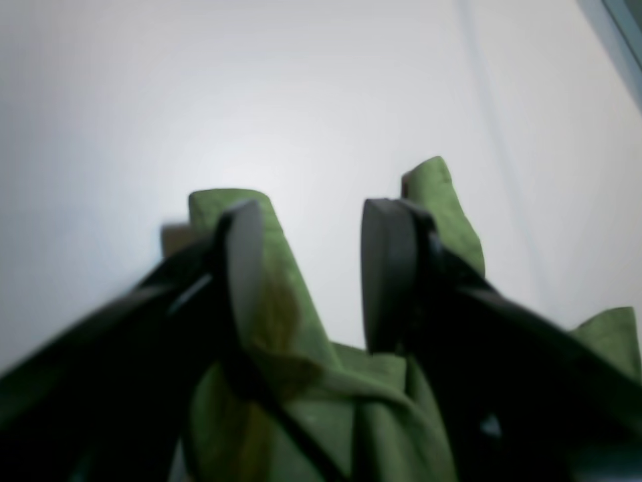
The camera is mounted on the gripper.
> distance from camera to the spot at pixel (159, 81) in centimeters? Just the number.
15.6
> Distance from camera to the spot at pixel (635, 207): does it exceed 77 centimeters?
Nope
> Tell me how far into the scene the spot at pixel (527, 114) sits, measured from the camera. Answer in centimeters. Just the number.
29.1
